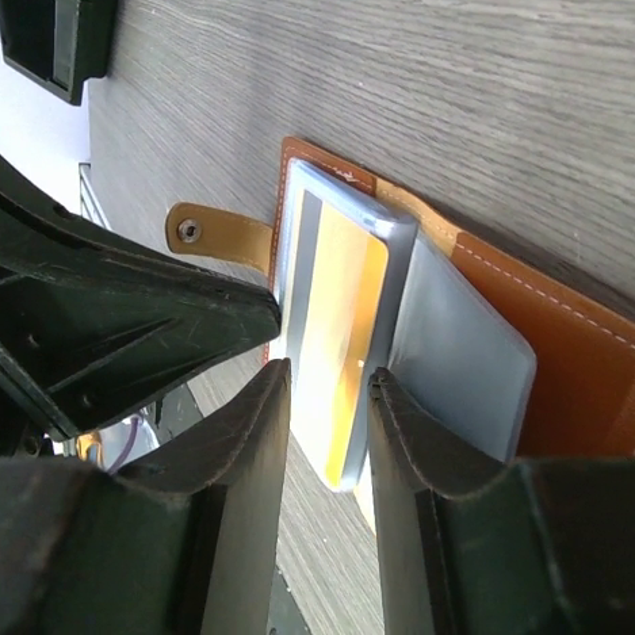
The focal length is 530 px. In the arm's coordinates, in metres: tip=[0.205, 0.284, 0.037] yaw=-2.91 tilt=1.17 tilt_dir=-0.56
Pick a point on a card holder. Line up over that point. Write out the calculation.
Card holder: at (615, 391)
Where the gripper would land: (352, 369)
Gap right in the picture ≈ 0.073 m
Gap up in the picture ≈ 0.012 m (measured parallel to the ground, though from here the point appears below the landing spot)
Picture right, in the arm's axes = (cos(yaw), sin(yaw)) = (cos(-2.91), sin(-2.91)) = (-0.973, -0.230)
Picture up, in the arm's axes = (-sin(yaw), cos(yaw)) = (0.230, -0.973)
Move = gap right × picture right + gap up × picture up = 0.073 × (-0.973, -0.230) + 0.012 × (0.230, -0.973) = (-0.068, -0.028) m
Target = tip + move = (0.205, 0.284) + (-0.068, -0.028) = (0.137, 0.256) m
Distance to move = √((-0.068)² + (-0.028)²) = 0.074 m
Lined up already (within 0.02 m)? 0.074 ≥ 0.02, so no
